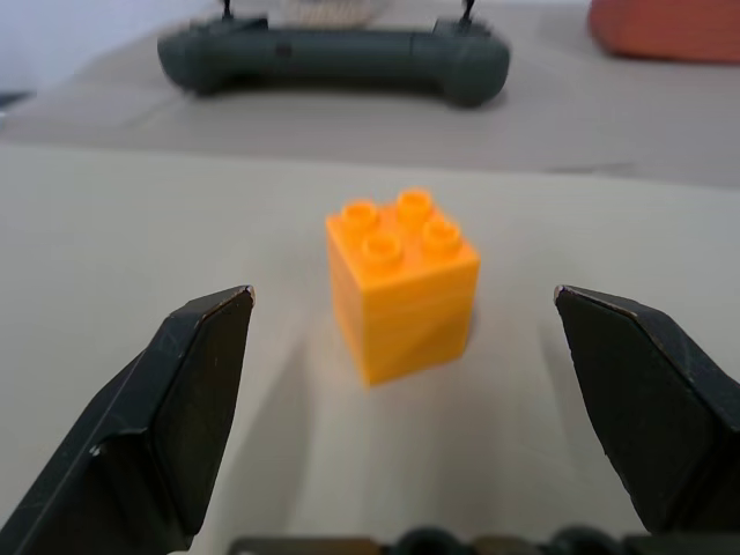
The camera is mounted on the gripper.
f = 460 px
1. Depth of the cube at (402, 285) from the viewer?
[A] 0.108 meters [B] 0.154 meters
A
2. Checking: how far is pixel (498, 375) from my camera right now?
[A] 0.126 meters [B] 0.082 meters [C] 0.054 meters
A
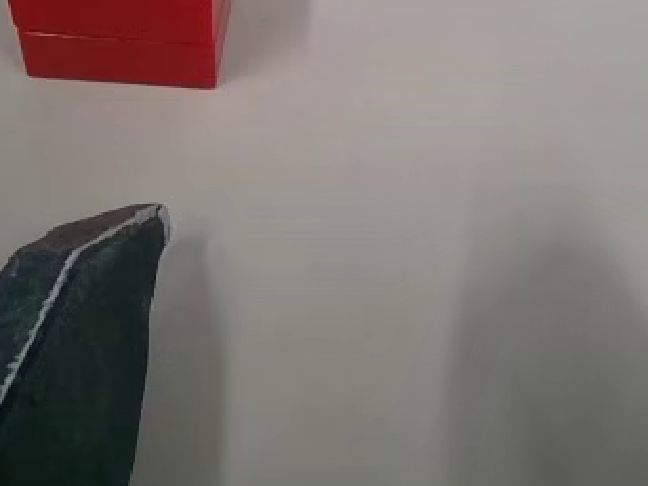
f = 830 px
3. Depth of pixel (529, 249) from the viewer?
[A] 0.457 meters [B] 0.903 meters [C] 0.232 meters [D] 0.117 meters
D
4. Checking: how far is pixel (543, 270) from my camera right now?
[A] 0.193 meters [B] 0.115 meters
B
